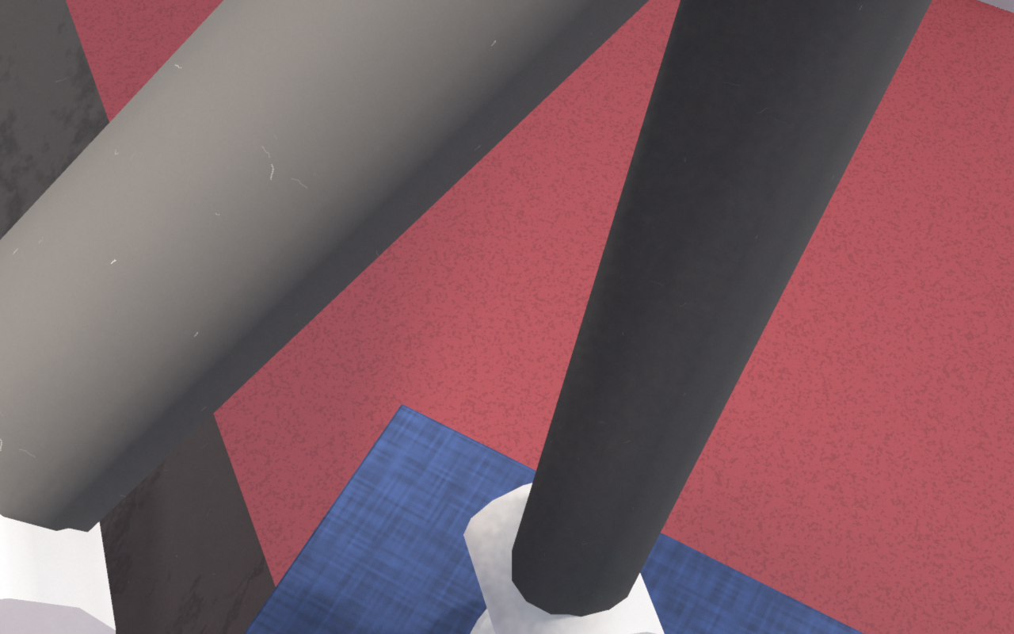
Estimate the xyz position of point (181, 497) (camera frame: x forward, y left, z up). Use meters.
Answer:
(1.067, 0.273, -0.152)

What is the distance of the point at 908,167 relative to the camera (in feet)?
7.045

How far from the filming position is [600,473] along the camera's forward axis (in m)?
0.463

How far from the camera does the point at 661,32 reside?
231.8 cm

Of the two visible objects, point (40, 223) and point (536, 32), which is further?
point (40, 223)

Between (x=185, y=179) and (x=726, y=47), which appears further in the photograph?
(x=726, y=47)

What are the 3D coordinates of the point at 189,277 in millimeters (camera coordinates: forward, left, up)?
(241, 60, 7)

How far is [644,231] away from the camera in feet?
1.204

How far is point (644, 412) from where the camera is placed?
424mm

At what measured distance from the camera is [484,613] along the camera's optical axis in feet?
2.347

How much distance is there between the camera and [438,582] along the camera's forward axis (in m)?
0.759

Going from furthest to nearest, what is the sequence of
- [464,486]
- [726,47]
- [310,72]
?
[464,486] > [726,47] > [310,72]

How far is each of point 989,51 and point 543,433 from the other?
3.756ft

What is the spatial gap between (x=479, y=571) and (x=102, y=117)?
362 mm

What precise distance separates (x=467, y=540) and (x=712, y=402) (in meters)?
0.225

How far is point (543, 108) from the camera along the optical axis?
2.209m

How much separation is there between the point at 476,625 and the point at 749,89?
47.0cm

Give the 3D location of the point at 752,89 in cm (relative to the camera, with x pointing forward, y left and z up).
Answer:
(30.7, -6.0, 5.5)

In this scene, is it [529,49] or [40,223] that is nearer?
[529,49]

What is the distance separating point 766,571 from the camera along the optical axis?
1739 millimetres

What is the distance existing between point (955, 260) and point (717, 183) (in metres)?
1.832

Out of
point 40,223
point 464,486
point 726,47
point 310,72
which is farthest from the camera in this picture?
point 464,486

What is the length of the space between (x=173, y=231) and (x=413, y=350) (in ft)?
5.558
